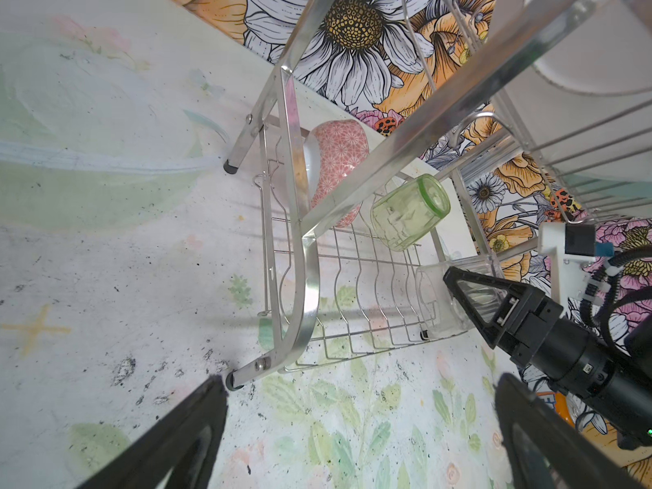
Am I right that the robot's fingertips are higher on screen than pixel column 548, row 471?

Yes.

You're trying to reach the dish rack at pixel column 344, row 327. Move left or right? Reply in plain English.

Left, judging by the image.

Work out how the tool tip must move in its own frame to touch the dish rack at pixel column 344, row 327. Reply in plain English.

Move the gripper 2.1 cm left, 17.6 cm down and 21.3 cm forward.

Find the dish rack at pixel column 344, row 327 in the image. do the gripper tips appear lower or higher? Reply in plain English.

In the image, the gripper tips appear lower than the dish rack at pixel column 344, row 327.

